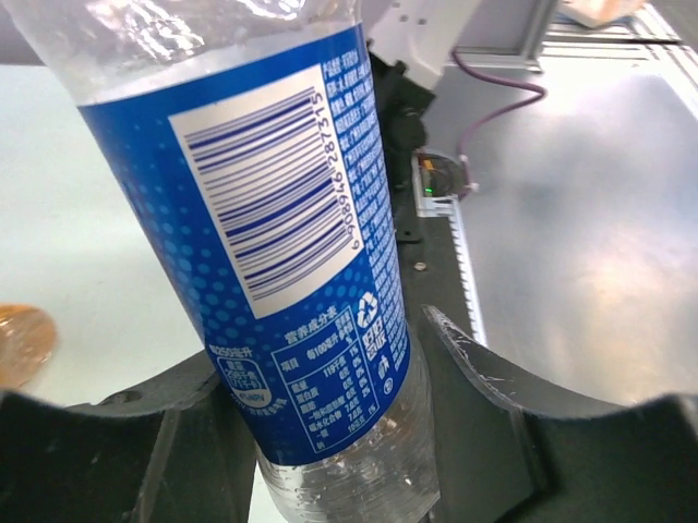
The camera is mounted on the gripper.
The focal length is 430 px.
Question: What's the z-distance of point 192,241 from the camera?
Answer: It's about 65 mm away.

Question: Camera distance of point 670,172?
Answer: Looks like 539 mm.

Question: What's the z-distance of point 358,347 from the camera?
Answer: Depth: 84 mm.

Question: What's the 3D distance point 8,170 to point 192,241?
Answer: About 594 mm apart.

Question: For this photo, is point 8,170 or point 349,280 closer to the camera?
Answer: The closer one is point 349,280.

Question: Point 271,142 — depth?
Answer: Roughly 61 mm.

